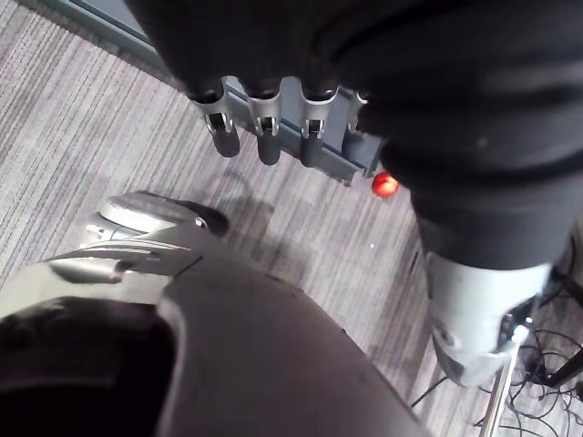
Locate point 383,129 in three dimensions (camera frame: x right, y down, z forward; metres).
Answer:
(0.021, -0.024, 0.068)

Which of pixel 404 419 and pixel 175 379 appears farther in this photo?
pixel 404 419

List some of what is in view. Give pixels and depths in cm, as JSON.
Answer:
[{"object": "grey floor", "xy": [82, 118], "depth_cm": 49.6}]

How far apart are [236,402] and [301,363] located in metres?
0.03

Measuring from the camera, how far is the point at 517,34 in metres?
0.04

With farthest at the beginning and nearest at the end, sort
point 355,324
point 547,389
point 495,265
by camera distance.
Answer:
point 547,389
point 355,324
point 495,265

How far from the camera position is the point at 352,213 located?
65.0cm

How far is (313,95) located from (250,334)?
0.11 metres

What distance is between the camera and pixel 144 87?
1.714 feet

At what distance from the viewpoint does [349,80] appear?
0.07 m

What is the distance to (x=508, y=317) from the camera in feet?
0.28

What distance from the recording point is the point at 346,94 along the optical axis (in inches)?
18.94

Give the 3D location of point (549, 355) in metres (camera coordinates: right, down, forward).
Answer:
(0.744, 0.383, 0.814)

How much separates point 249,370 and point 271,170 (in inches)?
21.10

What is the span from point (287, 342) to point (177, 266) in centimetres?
9.8

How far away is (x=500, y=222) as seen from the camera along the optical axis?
0.212ft

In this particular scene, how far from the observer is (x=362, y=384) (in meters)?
0.10

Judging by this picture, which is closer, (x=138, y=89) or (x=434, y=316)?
(x=434, y=316)
